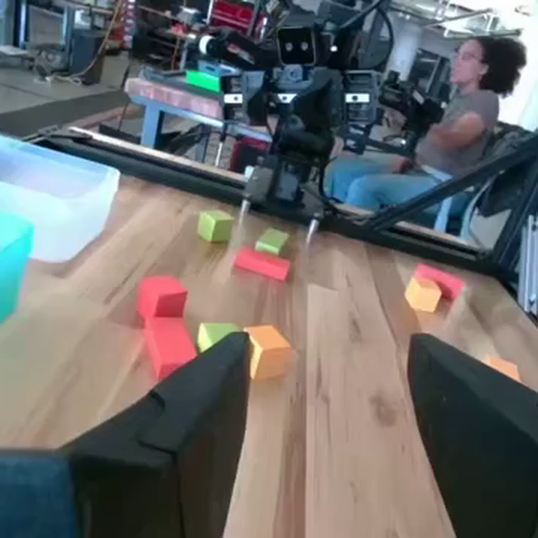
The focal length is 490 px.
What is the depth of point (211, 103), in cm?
174.4
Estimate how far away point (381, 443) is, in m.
0.345
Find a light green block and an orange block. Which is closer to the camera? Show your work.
Light green block: pixel (271, 241), depth ~ 61.0 cm
Orange block: pixel (271, 357), depth ~ 37.2 cm
Comparison: 37.2 < 61.0
Closer: orange block
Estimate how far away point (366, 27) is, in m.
0.557
